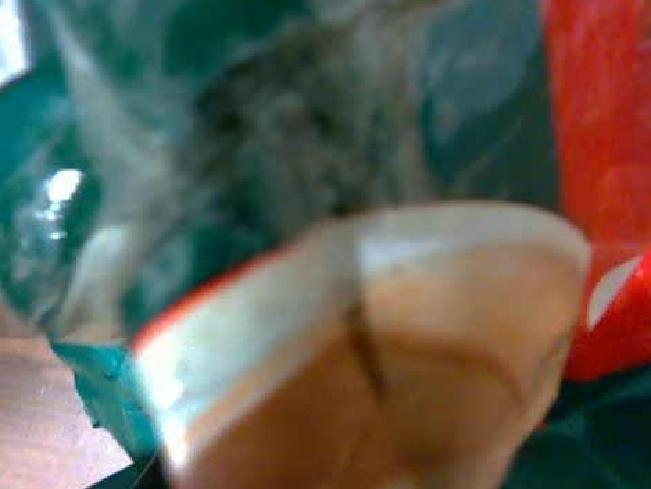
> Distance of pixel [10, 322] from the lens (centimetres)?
Roughly 16 centimetres.
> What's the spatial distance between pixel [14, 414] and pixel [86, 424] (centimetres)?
Roughly 3 centimetres.
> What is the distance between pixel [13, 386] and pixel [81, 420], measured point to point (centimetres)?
Roughly 3 centimetres.
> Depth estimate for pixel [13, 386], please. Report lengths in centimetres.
Roughly 17 centimetres.
